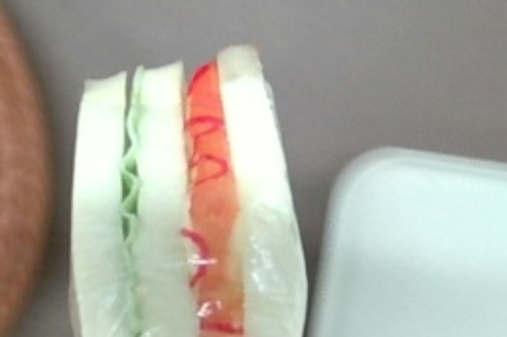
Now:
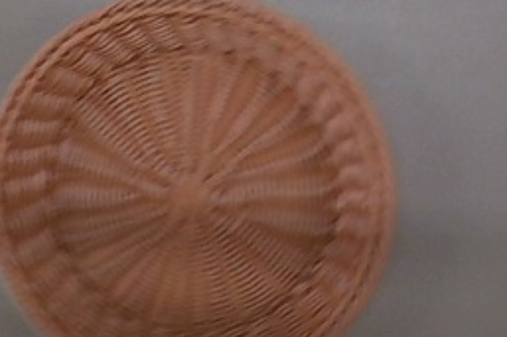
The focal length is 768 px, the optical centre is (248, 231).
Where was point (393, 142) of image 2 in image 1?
hidden
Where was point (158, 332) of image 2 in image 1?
out of view
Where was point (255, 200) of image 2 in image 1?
out of view
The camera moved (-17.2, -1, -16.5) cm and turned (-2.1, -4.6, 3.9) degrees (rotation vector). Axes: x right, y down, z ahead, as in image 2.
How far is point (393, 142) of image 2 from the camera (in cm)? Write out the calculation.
In image 1: hidden, so can't triangulate
Depth by eye ≈ 58.4 cm
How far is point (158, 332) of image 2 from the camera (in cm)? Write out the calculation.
In image 1: out of view, so can't triangulate
Depth by eye ≈ 60.1 cm
